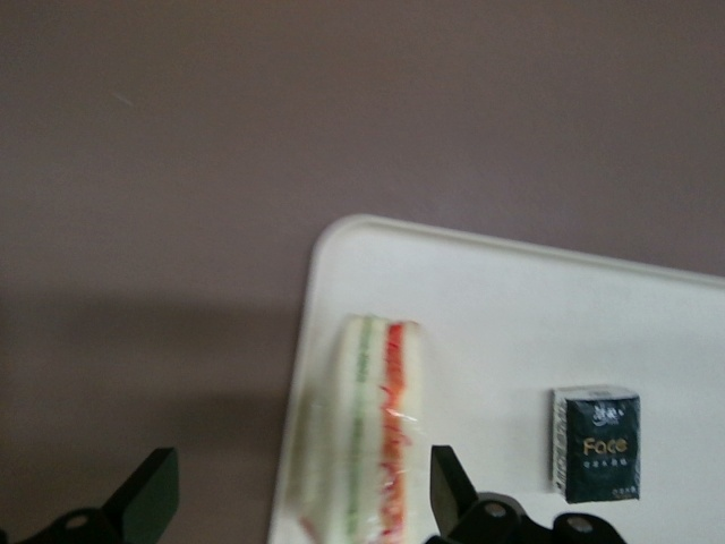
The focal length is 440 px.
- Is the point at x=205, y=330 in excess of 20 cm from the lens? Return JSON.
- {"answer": true}
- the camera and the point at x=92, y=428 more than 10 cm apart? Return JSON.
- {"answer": true}
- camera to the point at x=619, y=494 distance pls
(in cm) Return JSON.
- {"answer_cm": 29.7}
